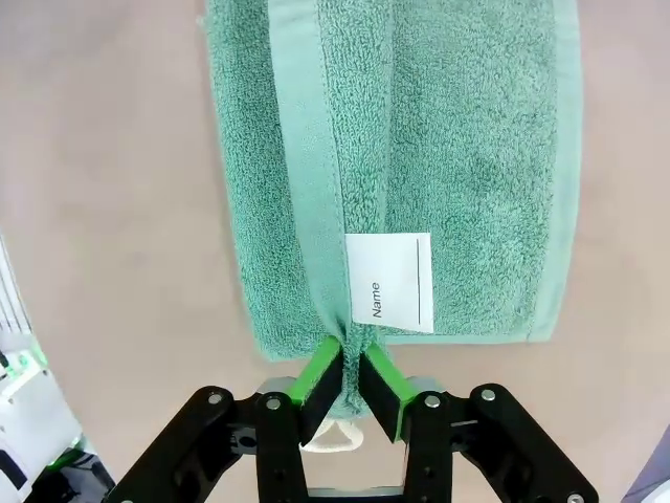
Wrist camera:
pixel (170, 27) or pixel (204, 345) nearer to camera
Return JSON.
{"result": "pixel (170, 27)"}
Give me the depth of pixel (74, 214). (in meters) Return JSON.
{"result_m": 0.208}
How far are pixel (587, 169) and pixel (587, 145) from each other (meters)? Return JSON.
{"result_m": 0.014}
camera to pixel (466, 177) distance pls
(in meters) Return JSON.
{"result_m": 0.185}
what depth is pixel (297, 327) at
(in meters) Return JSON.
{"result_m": 0.219}
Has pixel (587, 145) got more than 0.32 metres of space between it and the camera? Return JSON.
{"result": false}
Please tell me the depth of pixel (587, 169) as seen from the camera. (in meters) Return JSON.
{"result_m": 0.180}
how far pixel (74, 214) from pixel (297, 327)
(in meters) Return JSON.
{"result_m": 0.165}
